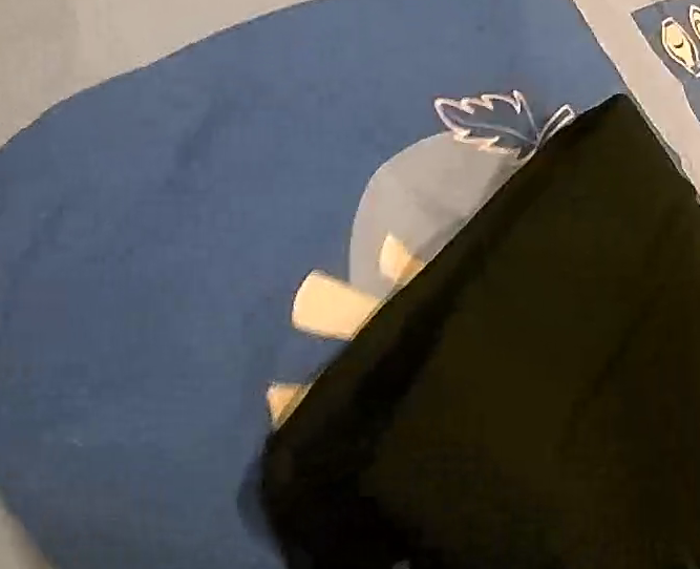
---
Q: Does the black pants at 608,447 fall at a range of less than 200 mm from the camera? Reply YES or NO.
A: YES
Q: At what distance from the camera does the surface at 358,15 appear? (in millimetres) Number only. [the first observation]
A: 167
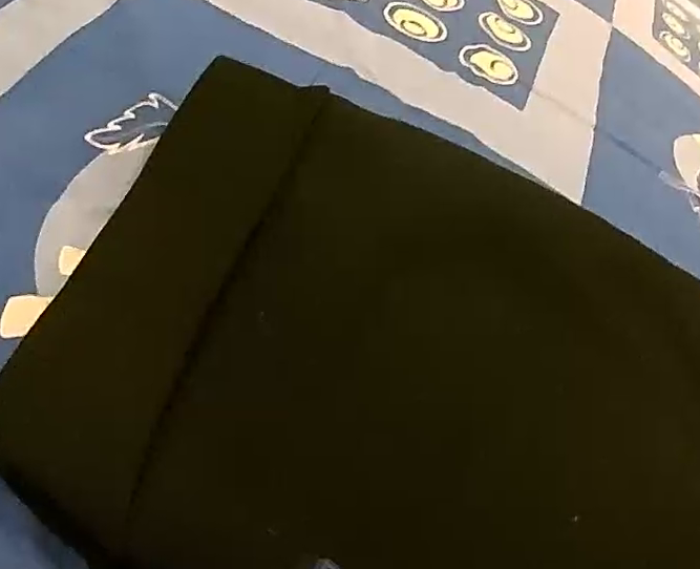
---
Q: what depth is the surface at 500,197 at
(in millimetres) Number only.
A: 215
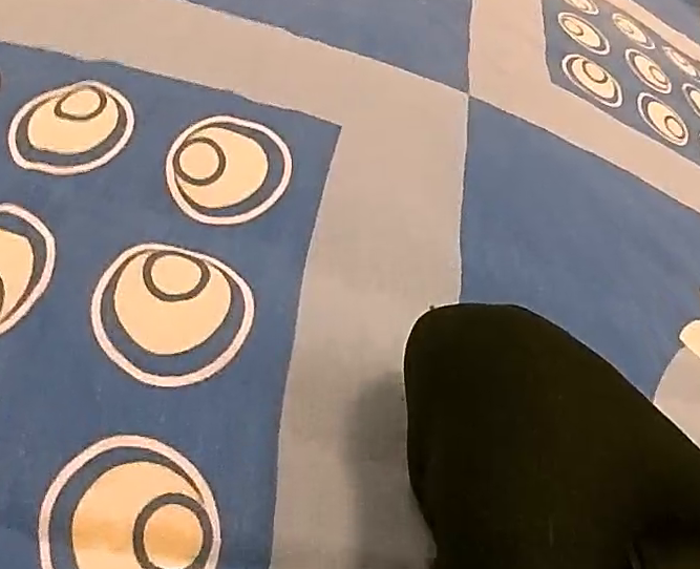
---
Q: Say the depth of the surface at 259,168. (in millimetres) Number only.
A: 169
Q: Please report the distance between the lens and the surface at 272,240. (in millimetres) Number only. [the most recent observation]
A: 155
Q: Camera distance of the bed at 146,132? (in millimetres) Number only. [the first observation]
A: 129
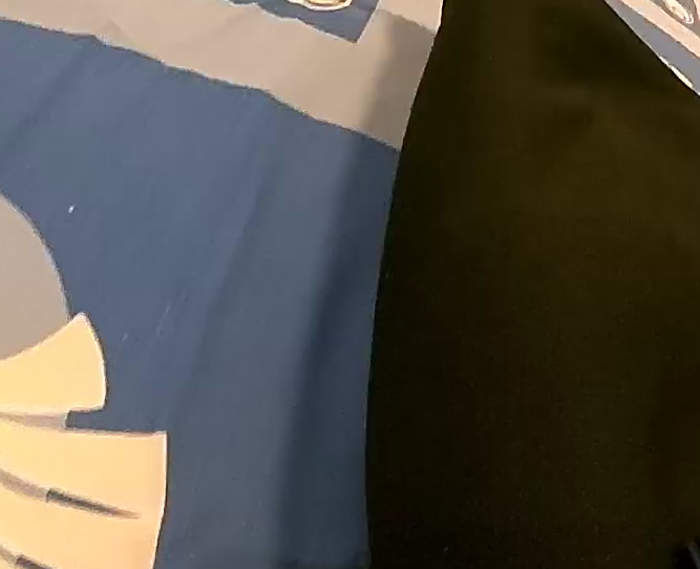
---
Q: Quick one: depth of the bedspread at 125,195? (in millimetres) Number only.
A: 154
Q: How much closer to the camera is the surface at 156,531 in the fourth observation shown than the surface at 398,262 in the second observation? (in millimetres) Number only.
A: 75
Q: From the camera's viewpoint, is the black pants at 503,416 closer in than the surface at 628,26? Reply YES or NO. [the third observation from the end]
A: YES
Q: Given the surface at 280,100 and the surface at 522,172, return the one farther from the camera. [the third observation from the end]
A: surface at 522,172
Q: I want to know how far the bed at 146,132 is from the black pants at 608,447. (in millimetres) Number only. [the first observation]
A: 130
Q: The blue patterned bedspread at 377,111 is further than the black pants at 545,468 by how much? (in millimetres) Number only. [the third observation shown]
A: 99
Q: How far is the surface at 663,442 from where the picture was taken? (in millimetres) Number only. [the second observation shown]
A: 191
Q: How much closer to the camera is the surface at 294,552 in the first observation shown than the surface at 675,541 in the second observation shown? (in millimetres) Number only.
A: 53
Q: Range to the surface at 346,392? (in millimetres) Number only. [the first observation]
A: 128
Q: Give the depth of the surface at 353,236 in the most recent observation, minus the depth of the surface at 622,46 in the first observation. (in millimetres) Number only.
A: -64
